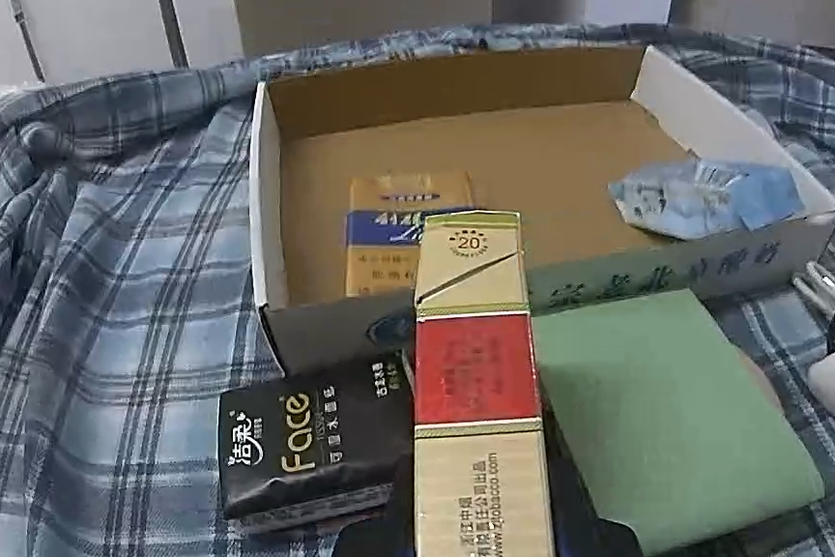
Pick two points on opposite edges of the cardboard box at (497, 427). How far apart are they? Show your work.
Real size: about 2.2 cm
Endpoints: (414, 433), (542, 425)
Size in the image = sqrt((542 - 414)^2 + (433 - 425)^2) = 128 px
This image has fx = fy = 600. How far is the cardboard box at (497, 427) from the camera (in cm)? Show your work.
Distance = focal length * real size / size in the image = 600 * 2.2 / 128 = 10.3 cm
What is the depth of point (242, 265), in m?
0.253
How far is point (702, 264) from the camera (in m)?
0.217
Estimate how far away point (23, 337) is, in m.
0.211
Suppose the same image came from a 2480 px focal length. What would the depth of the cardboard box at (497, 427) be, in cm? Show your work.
Distance = focal length * real size / size in the image = 2480 * 2.2 / 128 = 42.6 cm
